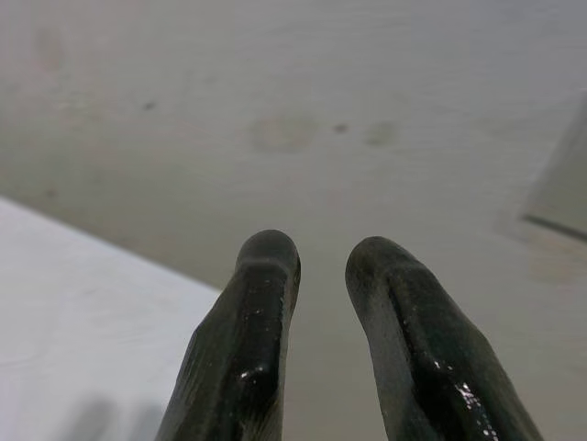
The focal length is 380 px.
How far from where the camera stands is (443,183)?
35.0 cm

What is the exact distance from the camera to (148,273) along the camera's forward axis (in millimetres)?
339

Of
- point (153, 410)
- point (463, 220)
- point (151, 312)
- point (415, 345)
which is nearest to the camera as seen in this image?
point (415, 345)

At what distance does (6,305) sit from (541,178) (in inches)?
17.23

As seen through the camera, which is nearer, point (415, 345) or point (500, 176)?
point (415, 345)

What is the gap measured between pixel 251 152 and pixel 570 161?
0.977ft

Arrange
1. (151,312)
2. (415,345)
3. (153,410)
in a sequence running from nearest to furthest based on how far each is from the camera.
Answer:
(415,345) → (153,410) → (151,312)

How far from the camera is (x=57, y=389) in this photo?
225 mm

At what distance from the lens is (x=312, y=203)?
0.41 m

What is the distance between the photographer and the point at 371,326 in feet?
0.28

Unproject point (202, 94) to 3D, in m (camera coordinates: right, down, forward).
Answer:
(-0.108, -0.140, 0.417)

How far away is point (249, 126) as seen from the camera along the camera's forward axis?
16.05 inches

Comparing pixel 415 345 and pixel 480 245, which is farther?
pixel 480 245

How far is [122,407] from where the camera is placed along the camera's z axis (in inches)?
8.77

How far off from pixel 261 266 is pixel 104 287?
288 millimetres

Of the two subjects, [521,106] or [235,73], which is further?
[235,73]

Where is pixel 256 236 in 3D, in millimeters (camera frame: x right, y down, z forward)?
(-11, 4, 96)

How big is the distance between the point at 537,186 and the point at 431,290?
310mm

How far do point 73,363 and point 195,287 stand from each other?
0.11 metres

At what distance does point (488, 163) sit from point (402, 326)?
310 mm

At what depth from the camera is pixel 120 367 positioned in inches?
9.72

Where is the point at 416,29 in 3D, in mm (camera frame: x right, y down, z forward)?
(101, -161, 316)

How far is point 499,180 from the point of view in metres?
0.33
